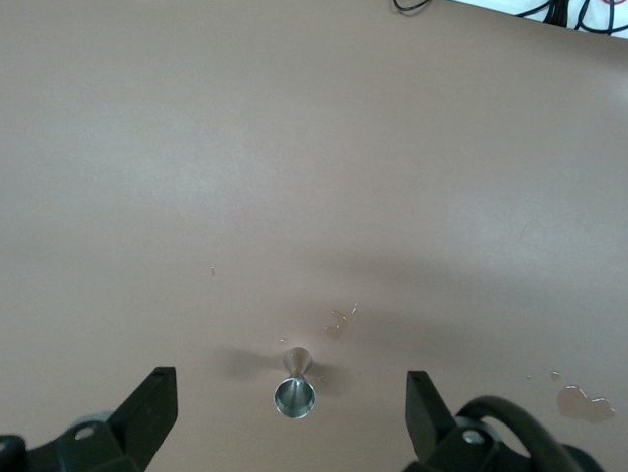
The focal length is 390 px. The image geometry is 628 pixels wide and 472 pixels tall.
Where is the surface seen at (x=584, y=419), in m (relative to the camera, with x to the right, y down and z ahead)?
(0.407, 0.277, 0.579)

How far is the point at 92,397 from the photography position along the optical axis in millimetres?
558

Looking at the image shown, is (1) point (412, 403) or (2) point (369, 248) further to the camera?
(2) point (369, 248)

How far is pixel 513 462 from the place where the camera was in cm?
10.0

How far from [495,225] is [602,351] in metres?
0.25

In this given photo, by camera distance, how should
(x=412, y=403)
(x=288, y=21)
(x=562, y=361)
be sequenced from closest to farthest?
(x=412, y=403) → (x=288, y=21) → (x=562, y=361)

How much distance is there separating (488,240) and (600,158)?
19.9cm

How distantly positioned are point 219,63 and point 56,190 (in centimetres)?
28.7

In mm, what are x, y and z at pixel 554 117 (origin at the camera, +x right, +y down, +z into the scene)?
(342, -168, 551)

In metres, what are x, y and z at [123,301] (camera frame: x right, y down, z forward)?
(-0.270, 0.093, 0.552)

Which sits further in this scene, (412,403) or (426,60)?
(426,60)

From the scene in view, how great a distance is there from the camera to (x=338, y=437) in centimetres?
57.0

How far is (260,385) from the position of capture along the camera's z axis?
563 millimetres

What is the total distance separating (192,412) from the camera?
0.56 m

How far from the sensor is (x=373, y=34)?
1.768ft

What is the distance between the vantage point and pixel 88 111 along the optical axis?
1.759 feet

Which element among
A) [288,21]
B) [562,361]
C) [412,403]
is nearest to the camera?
[412,403]

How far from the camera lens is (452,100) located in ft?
1.79

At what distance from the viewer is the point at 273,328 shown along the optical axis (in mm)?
559

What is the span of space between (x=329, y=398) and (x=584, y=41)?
622 millimetres

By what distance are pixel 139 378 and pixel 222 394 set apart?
0.12m

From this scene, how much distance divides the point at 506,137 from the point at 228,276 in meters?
0.44
